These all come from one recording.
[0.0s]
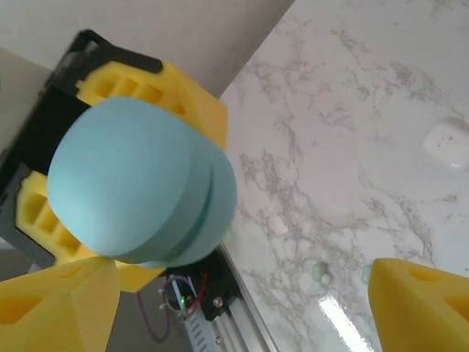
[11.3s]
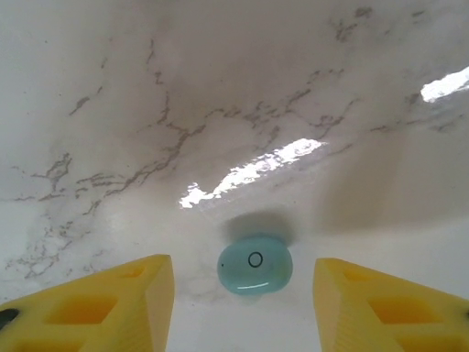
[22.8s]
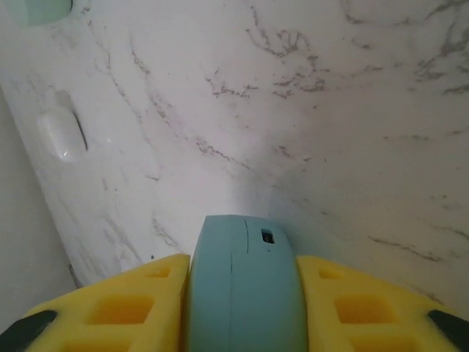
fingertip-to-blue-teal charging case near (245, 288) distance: 2 centimeters.
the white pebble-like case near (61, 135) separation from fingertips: 22 centimeters.
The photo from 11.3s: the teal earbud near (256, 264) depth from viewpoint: 10 centimeters.
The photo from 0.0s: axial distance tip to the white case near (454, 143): 27 centimeters.
